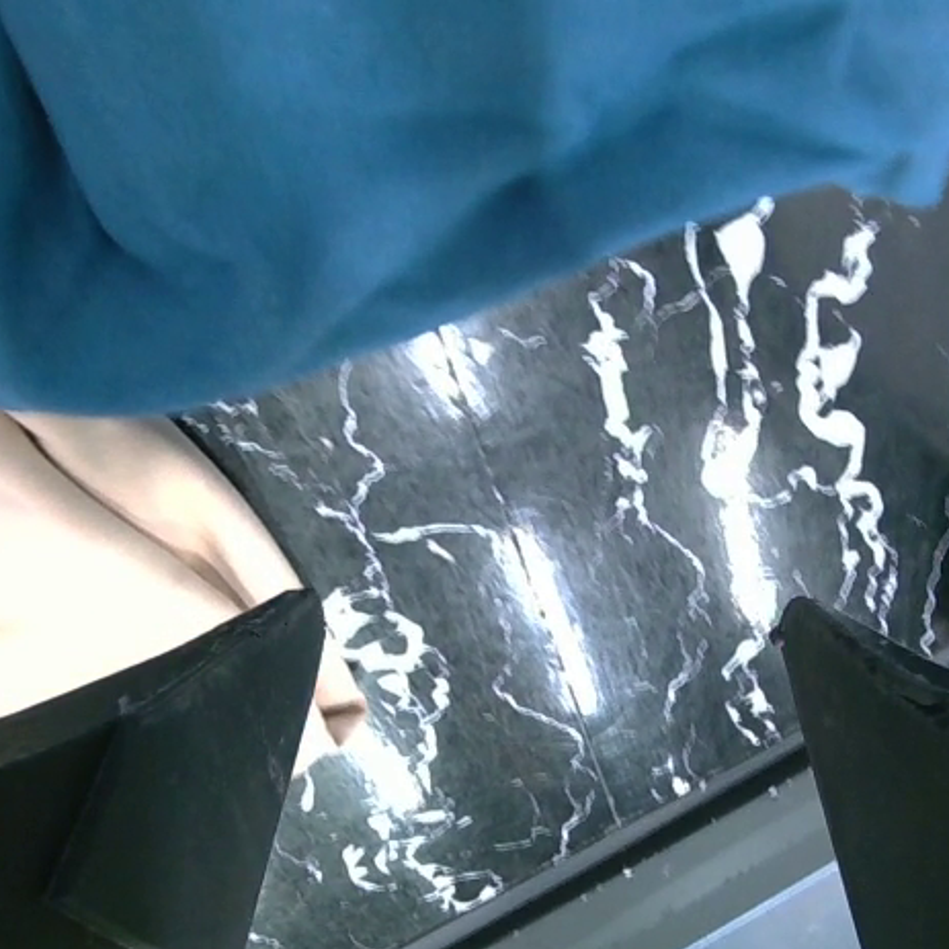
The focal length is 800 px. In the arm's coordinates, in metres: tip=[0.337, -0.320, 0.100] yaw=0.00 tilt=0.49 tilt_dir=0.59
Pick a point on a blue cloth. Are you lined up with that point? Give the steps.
Blue cloth: at (181, 203)
Going straight down, the gripper lands at: (427, 405)
Error right in the image ~ -0.047 m
Error up in the image ~ 0.069 m
Image right, in the arm's axes = (cos(yaw), sin(yaw)) = (cos(0.00), sin(0.00)) = (1.000, 0.000)
Image up, in the arm's axes = (-sin(yaw), cos(yaw)) = (0.000, 1.000)
Move = error right * image right + error up * image up = -0.047 * (1.000, 0.000) + 0.069 * (0.000, 1.000) = (-0.047, 0.069) m
Goal = tip + move = (0.337, -0.320) + (-0.047, 0.069) = (0.290, -0.251) m
Distance to move = sqrt((-0.047)**2 + 0.069**2) = 0.083 m
Lined up (within 0.02 m)? 0.083 >= 0.02, so no
